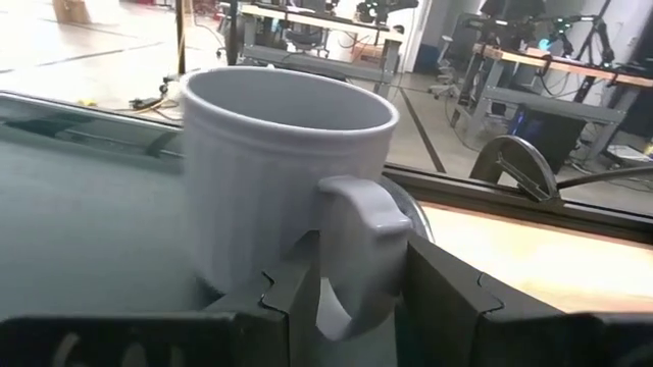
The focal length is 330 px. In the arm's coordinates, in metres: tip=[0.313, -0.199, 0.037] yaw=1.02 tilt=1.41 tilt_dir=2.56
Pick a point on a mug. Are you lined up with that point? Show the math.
Mug: pixel (289, 130)
Where the gripper would land, going straight down: (359, 241)
Error right in the image: about -0.027 m
Error up in the image: about 0.010 m
Image right, in the arm's axes = (cos(yaw), sin(yaw)) = (cos(1.02), sin(1.02)) = (0.523, 0.852)
Image up, in the arm's axes = (-sin(yaw), cos(yaw)) = (-0.852, 0.523)
Move = error right * image right + error up * image up = -0.027 * (0.523, 0.852) + 0.010 * (-0.852, 0.523) = (-0.023, -0.018) m
New position = tip + move = (0.313, -0.199) + (-0.023, -0.018) = (0.290, -0.217) m
Distance to move = sqrt((-0.023)^2 + (-0.018)^2) = 0.029 m
Lined up (within 0.02 m)? 0.029 >= 0.02, so no
